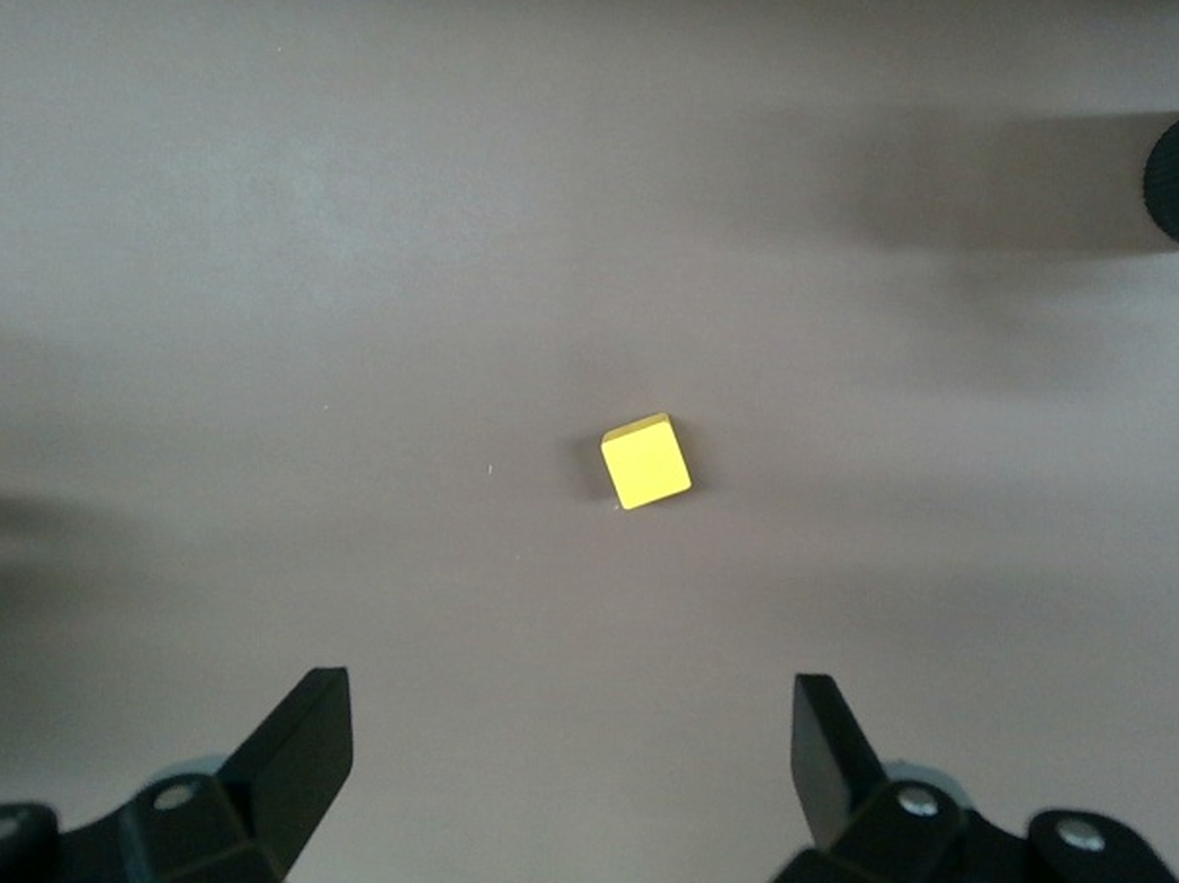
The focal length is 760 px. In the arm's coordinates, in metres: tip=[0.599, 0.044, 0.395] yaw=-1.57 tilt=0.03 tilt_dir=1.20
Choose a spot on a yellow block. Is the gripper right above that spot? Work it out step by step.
Yellow block: at (646, 466)
Spot straight below the gripper: (622, 453)
Gap right in the image ~ 0.016 m
Gap up in the image ~ -0.010 m
Image right, in the arm's axes = (cos(yaw), sin(yaw)) = (cos(-1.57), sin(-1.57)) = (0.001, -1.000)
Image up, in the arm's axes = (-sin(yaw), cos(yaw)) = (1.000, 0.001)
Move = gap right * image right + gap up * image up = 0.016 * (0.001, -1.000) + (-0.010) * (1.000, 0.001) = (-0.010, -0.016) m
New position = tip + move = (0.599, 0.044) + (-0.010, -0.016) = (0.589, 0.028) m
Length of the move = sqrt((-0.010)**2 + (-0.016)**2) = 0.019 m
Lined up (within 0.02 m)? 0.019 < 0.02, so yes
